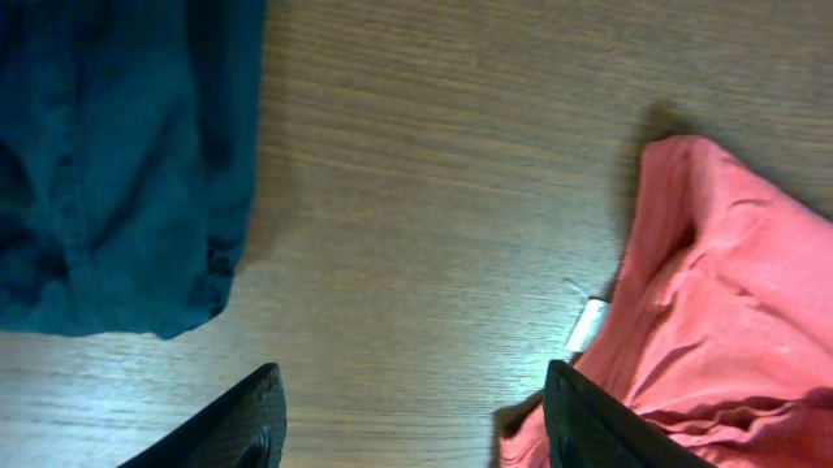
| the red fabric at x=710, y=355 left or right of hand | right |
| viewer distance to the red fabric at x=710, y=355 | 227 mm |
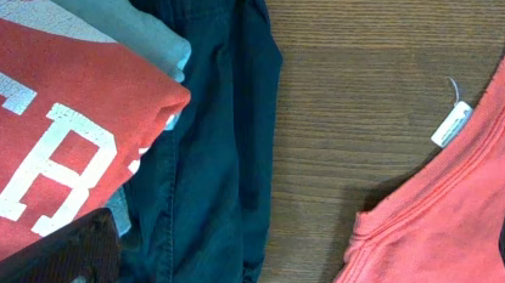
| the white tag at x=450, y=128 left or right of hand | right |
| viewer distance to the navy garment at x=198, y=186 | 232 mm |
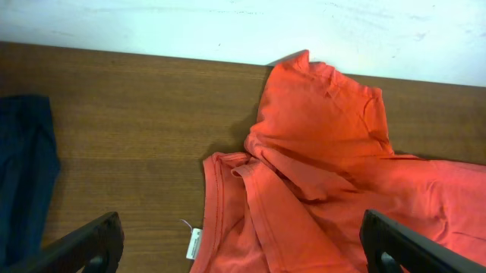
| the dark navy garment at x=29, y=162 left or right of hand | left |
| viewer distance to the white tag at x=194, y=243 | 273 mm |
